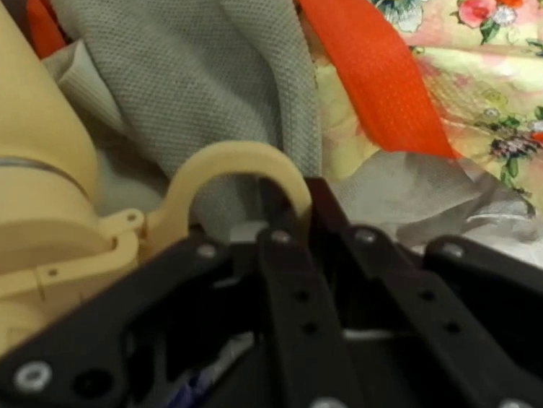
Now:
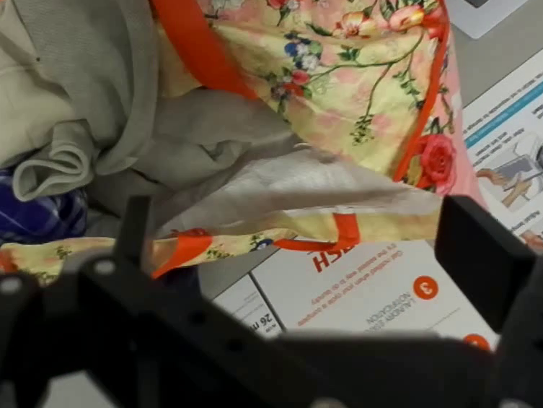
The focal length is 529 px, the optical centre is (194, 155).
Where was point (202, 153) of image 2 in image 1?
hidden
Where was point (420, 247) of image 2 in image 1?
out of view
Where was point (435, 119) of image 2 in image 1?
out of view
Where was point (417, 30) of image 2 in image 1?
out of view
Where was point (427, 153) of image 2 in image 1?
out of view
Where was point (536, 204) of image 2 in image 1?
out of view
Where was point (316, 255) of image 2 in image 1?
hidden
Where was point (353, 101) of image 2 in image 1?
out of view
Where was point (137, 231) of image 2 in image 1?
on the gripper
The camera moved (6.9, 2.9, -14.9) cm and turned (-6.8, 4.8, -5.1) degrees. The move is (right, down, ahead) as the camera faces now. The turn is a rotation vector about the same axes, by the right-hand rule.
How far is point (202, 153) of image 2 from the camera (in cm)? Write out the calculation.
In image 1: hidden, so can't triangulate
Estimated depth ≈ 56.5 cm
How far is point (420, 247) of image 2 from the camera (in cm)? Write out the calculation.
In image 1: out of view, so can't triangulate
Estimated depth ≈ 79.0 cm
